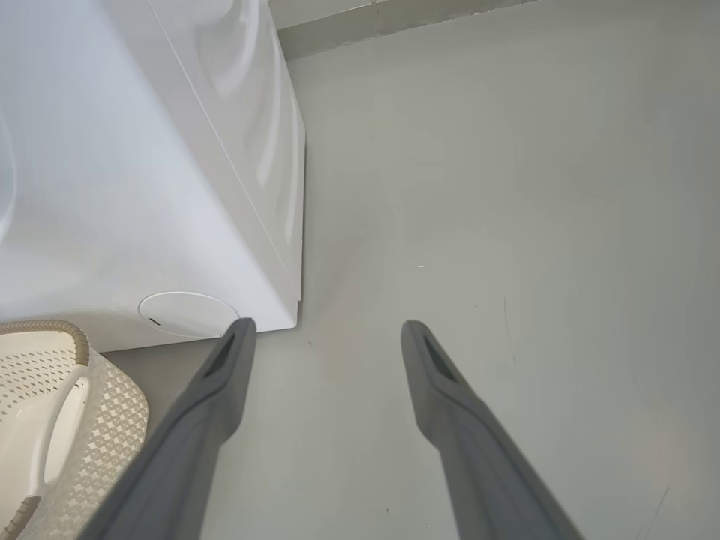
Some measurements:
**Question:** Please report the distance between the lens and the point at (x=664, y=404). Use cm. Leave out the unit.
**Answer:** 35.0

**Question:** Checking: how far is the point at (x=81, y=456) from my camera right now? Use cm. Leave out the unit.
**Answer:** 29.1

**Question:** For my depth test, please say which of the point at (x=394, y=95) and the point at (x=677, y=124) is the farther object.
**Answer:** point at (x=394, y=95)

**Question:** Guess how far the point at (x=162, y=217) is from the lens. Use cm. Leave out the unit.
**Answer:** 26.9

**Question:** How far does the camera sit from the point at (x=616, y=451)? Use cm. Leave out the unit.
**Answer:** 33.6

